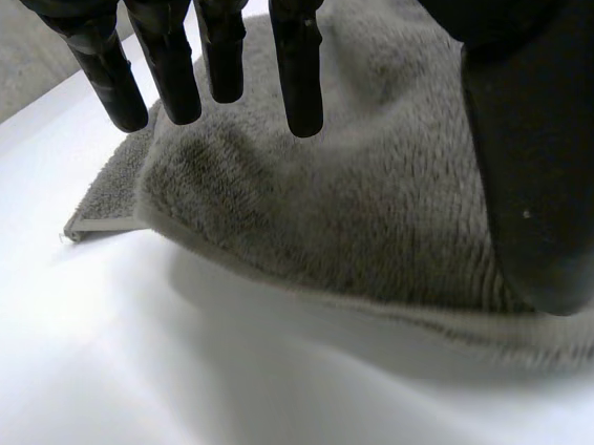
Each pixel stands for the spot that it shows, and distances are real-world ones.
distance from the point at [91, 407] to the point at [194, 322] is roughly 5.5 centimetres
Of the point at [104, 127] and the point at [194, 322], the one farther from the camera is the point at [104, 127].
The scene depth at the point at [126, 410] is 17.0 centimetres.
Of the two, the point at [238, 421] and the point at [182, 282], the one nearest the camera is the point at [238, 421].
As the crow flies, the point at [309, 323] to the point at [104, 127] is 34.6 centimetres.
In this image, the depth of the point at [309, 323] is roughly 17.4 centimetres.
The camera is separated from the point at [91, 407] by 17.6 centimetres.
